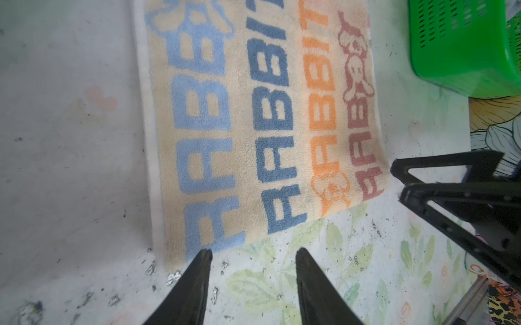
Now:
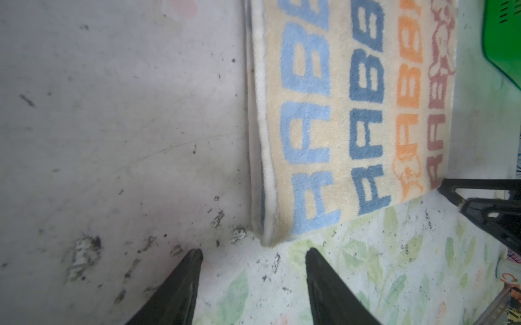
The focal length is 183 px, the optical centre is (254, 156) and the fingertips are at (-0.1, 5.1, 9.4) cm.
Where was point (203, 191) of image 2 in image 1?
[136, 246]
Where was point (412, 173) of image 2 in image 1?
[338, 188]
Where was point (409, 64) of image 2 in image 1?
[319, 93]
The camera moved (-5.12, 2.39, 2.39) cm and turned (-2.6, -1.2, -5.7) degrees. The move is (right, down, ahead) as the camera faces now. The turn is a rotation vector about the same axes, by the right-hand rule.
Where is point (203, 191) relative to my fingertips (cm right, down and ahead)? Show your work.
Match in image 1: (136, 246)
Lens distortion: small
Without the rotation = (136, 246) rotated by (2.6, 1.2, 5.7) degrees = (136, 223)
Parallax in x = 136 − 203 = -67 px
Pixels from centre = 136 − 254 = -118 px
Depth = (focal length × move right − pixels from centre × move ahead) ÷ parallax = (183 × (-5.12) − (-118) × 2.39) ÷ (-67) = (-936.96 − (-282.02)) ÷ (-67) = -654.94 ÷ (-67) = 9.8 cm
Right of the camera ≈ -2.7 cm
Down from the camera ≈ 1.7 cm
Offset = (right, down, depth) − fingertips = (-2.7, 1.7, 9.8) − (-0.1, 5.1, 9.4) = (-2.6, -3.4, 0.4) cm
Between the fingers? no
